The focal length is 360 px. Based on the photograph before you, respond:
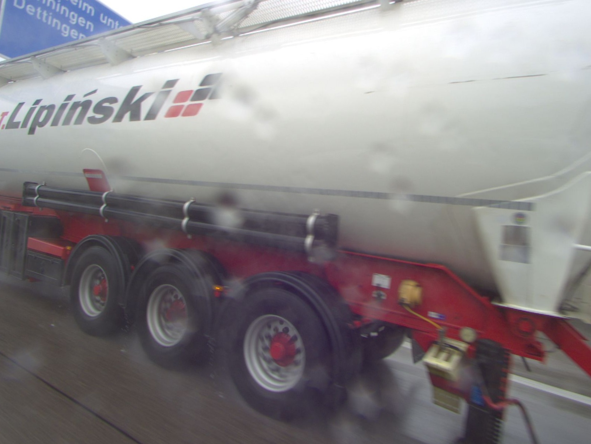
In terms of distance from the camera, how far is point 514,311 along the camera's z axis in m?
2.45

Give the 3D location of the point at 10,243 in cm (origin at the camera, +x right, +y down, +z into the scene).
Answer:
(-496, 36, 640)

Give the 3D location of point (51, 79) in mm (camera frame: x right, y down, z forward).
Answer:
(-3737, -2086, 5672)

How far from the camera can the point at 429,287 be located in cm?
273

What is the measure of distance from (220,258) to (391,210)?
198 centimetres

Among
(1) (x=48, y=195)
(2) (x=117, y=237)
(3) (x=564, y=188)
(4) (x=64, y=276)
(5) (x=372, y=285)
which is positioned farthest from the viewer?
(1) (x=48, y=195)

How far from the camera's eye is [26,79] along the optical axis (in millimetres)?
6469

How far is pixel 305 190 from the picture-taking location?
3.02m

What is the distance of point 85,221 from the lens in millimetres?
5338

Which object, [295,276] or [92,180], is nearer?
[295,276]

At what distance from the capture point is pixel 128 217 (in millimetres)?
4352

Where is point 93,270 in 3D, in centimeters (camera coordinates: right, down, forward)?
(-277, 64, 502)

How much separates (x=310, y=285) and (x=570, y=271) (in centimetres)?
191

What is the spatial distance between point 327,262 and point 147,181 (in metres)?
2.24

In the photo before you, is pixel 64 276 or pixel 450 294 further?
pixel 64 276

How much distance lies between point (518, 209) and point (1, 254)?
7.74 meters

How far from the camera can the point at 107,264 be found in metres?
4.32

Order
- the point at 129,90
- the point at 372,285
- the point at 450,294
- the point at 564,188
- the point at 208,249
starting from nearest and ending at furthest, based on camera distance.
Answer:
the point at 564,188, the point at 450,294, the point at 372,285, the point at 208,249, the point at 129,90

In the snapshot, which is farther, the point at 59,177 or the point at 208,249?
the point at 59,177

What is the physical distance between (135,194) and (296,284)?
2.27m

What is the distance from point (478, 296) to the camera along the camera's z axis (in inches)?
100

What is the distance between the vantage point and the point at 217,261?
387 cm

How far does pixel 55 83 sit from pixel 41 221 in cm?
210
